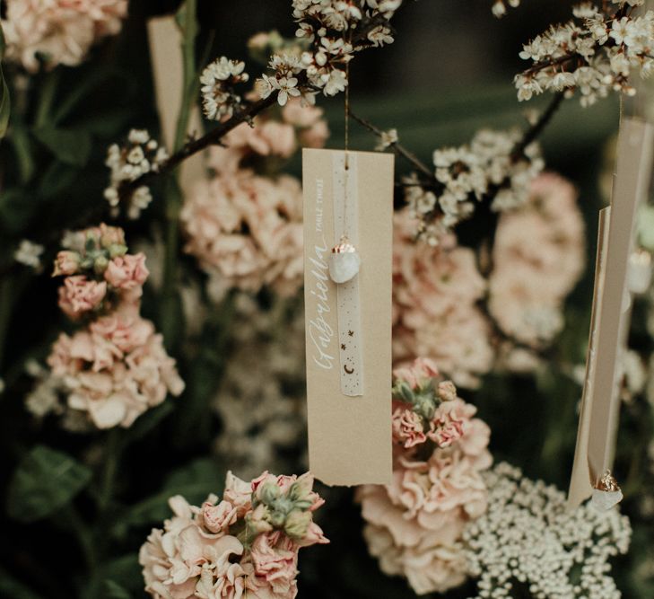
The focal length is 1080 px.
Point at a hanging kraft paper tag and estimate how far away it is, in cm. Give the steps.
Position in the image: (348, 316)
Edges: (348, 152), (351, 483)
Span in pixels = sqrt((351 - 348)^2 + (483 - 152)^2) = 331 px
Real span: about 15.5 cm
Depth = focal length * real span / span in pixels = 1080 * 15.5 / 331 = 50.6 cm
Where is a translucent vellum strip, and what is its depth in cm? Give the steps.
Position in the image: (352, 286)
Edges: (344, 153), (352, 395)
Span in pixels = sqrt((352 - 344)^2 + (395 - 153)^2) = 242 px
Real span: about 11.3 cm
Depth = focal length * real span / span in pixels = 1080 * 11.3 / 242 = 50.4 cm
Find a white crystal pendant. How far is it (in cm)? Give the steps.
Position in the image: (344, 261)
Edges: (341, 282), (346, 238)
Span in pixels = sqrt((346 - 341)^2 + (282 - 238)^2) = 44 px
Real span: about 2.0 cm
Depth = focal length * real span / span in pixels = 1080 * 2.0 / 44 = 49.1 cm
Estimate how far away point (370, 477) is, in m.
0.51
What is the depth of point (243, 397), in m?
0.73
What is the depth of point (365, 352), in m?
0.51
